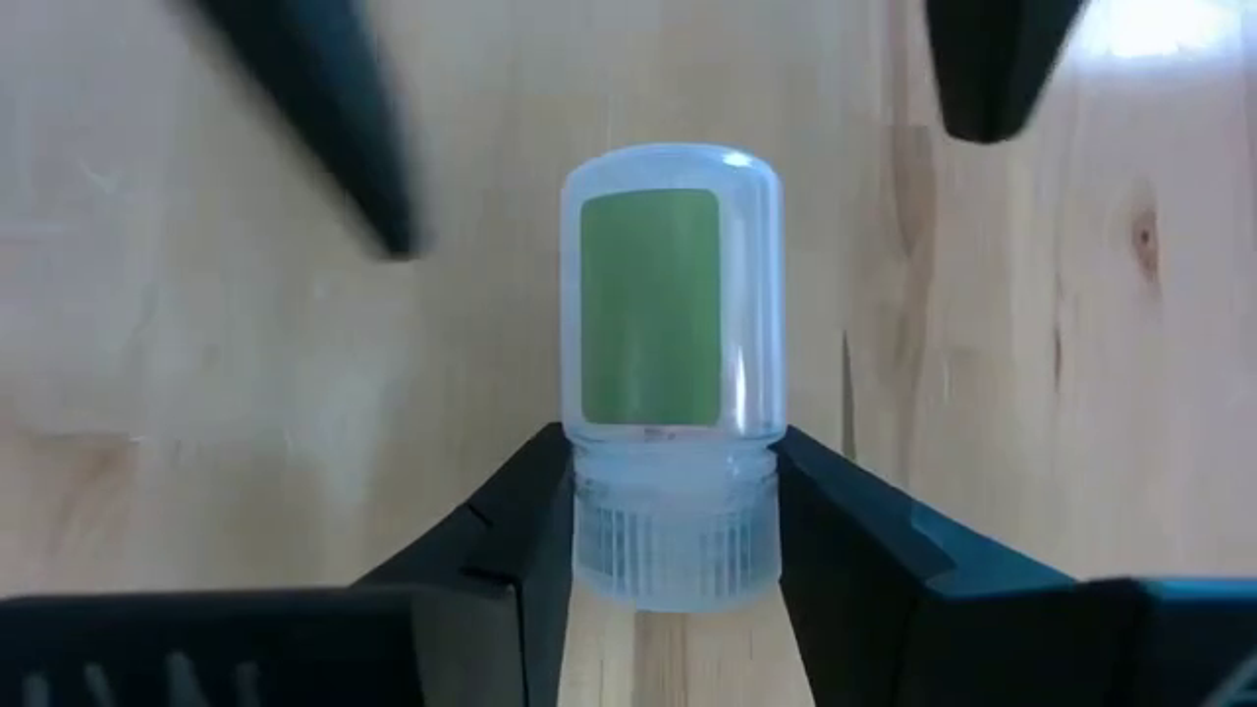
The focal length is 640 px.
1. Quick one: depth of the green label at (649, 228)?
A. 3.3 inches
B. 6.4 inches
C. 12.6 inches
A
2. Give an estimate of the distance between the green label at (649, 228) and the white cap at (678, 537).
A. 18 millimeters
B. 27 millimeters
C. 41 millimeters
C
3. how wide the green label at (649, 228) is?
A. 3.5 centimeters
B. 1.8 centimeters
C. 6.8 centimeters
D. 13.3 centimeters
B
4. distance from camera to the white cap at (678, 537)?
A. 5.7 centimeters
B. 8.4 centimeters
B
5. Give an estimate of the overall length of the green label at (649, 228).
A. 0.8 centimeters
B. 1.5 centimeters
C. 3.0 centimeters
C
